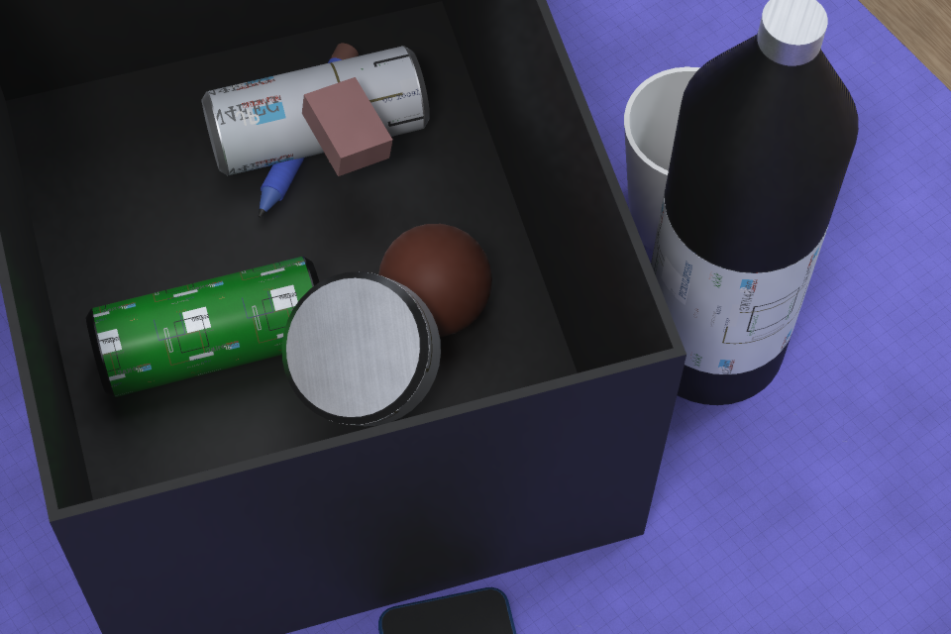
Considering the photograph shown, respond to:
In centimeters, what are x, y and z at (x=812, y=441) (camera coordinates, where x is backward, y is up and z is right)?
(-110.9, -7.3, 19.7)

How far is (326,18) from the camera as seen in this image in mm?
1237

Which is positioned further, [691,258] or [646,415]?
[691,258]

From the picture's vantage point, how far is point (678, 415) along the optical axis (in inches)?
43.93

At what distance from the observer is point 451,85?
1224 mm

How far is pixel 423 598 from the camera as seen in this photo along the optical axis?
105.9cm

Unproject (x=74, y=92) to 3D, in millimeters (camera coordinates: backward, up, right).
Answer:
(-1218, 144, -257)

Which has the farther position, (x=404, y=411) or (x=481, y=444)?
(x=404, y=411)

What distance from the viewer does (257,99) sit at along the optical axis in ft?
3.78

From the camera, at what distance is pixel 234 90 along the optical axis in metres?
1.16

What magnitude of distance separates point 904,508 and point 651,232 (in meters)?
0.22

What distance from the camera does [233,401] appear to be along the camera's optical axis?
111.3 centimetres

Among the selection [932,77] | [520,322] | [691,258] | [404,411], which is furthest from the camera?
[932,77]

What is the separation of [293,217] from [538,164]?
0.17 meters

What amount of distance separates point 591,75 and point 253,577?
0.44 m

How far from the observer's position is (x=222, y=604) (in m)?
0.98

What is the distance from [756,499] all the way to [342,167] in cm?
30.9
